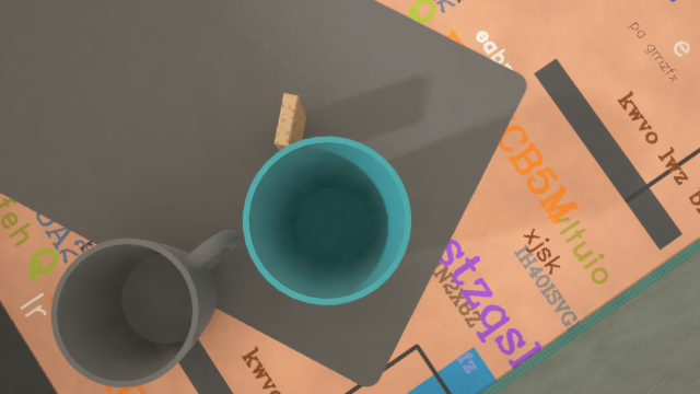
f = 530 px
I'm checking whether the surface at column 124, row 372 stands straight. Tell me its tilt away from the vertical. About 4 deg.
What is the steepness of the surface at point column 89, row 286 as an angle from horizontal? About 84 deg.
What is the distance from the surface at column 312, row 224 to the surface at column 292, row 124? About 3.2 in.
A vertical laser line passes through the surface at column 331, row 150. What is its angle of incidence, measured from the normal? About 83 deg.
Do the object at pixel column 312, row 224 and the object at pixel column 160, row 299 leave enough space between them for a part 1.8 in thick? No.
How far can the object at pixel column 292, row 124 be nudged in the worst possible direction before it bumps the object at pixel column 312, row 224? About 0.6 in.
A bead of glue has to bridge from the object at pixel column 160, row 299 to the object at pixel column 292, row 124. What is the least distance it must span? About 2.3 in.
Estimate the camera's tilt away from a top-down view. About 4 deg.
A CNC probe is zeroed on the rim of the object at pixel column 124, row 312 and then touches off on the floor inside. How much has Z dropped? About 2.6 in.
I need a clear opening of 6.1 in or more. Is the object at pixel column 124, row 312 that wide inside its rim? No.
